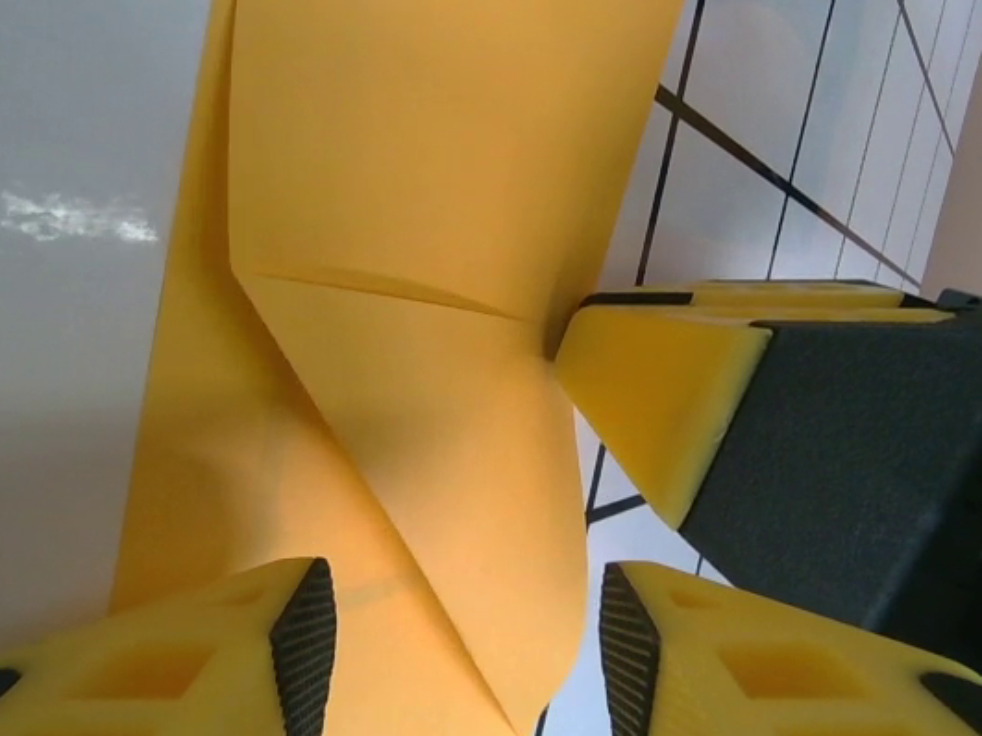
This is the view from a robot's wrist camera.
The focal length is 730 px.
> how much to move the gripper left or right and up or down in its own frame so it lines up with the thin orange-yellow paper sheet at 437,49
left by 0.5 cm; up by 6.1 cm
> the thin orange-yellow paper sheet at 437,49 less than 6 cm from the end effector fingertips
no
